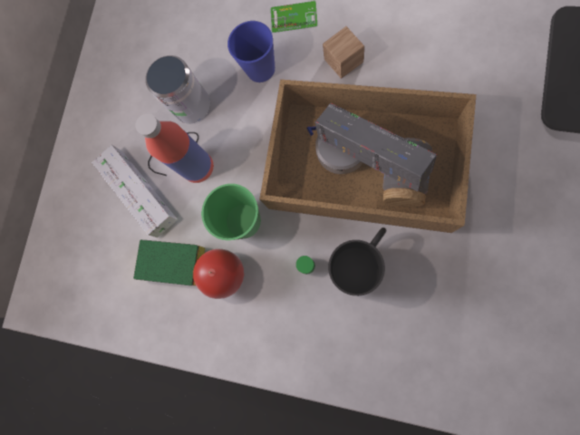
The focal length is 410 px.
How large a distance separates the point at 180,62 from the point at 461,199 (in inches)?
18.80

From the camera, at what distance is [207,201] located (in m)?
0.632

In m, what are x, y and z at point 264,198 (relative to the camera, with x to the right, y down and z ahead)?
(-0.040, -0.028, 0.623)

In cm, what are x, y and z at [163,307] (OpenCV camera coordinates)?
(-21.5, 15.3, 69.2)

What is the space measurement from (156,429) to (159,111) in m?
1.172

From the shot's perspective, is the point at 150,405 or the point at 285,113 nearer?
the point at 285,113

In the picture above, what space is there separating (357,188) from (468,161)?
175mm

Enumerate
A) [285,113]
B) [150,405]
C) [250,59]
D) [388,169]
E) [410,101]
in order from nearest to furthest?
[388,169] < [410,101] < [285,113] < [250,59] < [150,405]

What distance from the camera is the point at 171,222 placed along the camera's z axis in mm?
707

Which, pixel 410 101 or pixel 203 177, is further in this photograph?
pixel 203 177

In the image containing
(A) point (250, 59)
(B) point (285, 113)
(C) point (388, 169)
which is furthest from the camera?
(A) point (250, 59)

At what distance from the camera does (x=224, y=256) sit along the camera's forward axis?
2.063ft

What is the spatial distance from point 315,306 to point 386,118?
13.31 inches

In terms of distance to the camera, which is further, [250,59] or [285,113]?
[250,59]

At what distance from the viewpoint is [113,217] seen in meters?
0.735

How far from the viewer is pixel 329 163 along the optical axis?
657 millimetres

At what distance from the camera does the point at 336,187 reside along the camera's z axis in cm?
68.4

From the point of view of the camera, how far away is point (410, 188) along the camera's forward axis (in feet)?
1.942

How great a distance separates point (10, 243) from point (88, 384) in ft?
2.830

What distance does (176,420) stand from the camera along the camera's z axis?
1.421 m

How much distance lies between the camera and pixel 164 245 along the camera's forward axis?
671 millimetres

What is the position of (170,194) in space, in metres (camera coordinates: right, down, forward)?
(-0.213, -0.041, 0.728)

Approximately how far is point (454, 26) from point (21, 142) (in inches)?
34.12
